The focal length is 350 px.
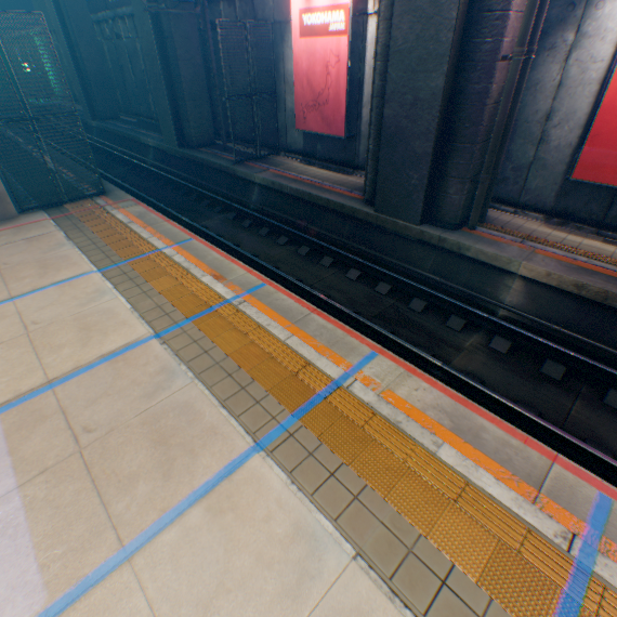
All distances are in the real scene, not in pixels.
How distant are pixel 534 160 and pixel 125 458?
36.3 feet

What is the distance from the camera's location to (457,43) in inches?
278

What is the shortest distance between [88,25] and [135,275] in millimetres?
25790

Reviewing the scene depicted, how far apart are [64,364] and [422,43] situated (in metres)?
9.28

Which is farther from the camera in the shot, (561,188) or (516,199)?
(516,199)

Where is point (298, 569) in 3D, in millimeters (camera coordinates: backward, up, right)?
(-3276, -2392, -95)

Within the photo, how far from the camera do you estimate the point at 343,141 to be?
13.2 m

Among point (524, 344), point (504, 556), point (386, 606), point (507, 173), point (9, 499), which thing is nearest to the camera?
point (386, 606)

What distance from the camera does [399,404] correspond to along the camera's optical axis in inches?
187

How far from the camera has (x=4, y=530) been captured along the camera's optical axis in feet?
11.7

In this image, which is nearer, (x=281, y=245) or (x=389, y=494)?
(x=389, y=494)

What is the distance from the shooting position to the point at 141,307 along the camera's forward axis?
657cm

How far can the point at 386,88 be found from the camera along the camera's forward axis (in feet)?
27.2

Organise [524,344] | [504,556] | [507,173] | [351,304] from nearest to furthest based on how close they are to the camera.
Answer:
[504,556] → [524,344] → [351,304] → [507,173]

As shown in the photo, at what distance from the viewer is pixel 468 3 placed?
6.73 metres

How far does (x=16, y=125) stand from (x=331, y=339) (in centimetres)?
1082

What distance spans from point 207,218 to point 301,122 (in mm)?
5290

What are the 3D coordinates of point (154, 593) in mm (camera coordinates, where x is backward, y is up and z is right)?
(-3151, -2508, -1361)

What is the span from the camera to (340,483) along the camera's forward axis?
3920mm

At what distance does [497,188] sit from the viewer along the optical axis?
32.8 ft

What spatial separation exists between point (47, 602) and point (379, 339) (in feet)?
19.7

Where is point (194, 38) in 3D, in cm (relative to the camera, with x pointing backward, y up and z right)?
(-1502, 1210, -511)
